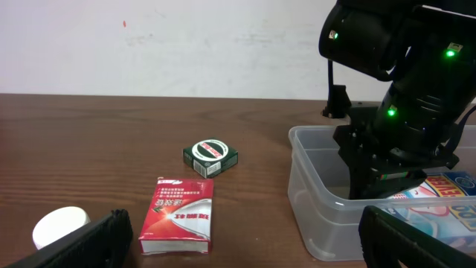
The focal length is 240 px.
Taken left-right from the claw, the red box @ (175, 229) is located 6.6cm to the left.
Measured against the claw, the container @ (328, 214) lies right.
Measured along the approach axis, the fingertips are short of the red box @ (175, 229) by 10.9cm.
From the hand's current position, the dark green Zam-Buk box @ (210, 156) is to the left.
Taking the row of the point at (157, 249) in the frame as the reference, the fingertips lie above it.
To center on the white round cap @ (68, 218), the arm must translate left.
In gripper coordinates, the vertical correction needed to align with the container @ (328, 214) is 9.6cm down.
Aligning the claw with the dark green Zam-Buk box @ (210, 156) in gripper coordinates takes 4.4cm to the left and 11.7cm down.
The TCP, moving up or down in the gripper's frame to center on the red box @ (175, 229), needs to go 12.5cm down.
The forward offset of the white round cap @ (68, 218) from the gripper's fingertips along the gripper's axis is 5.2cm.
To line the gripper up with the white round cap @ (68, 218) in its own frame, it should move 11.8cm to the left and 5.2cm down.
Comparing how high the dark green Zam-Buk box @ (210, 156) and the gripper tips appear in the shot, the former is higher.
